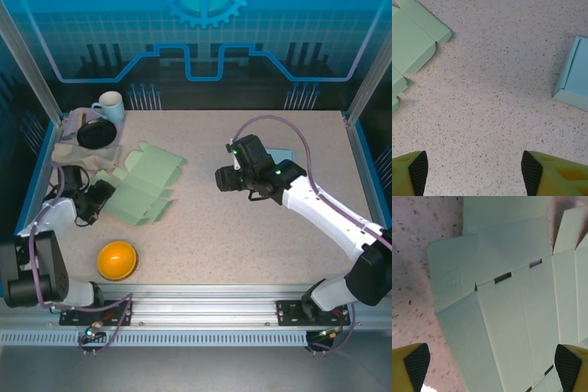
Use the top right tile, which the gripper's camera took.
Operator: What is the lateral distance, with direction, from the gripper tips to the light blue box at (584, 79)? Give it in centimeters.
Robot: 17.4 centimeters right
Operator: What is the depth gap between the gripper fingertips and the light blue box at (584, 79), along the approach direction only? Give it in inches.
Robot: 6.7 inches
